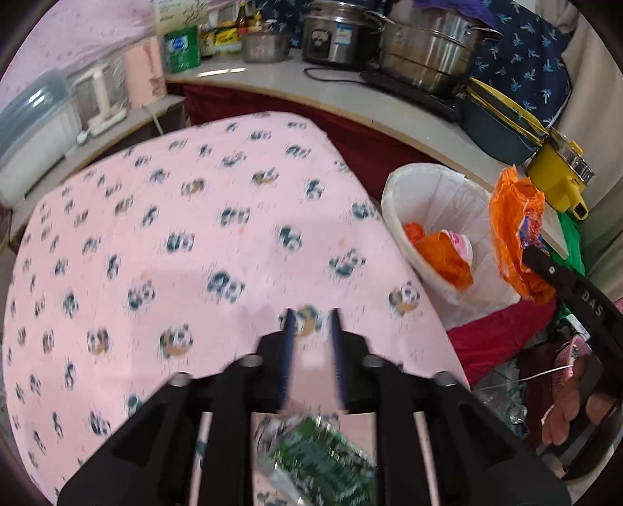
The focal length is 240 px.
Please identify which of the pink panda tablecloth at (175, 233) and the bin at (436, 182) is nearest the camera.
The pink panda tablecloth.
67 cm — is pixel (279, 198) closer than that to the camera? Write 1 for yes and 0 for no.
1
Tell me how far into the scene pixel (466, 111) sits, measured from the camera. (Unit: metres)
0.42 m.
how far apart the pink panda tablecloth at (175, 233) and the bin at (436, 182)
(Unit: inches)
16 in.
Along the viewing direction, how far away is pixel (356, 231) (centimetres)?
26 cm.
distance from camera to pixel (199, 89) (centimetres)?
57 cm.
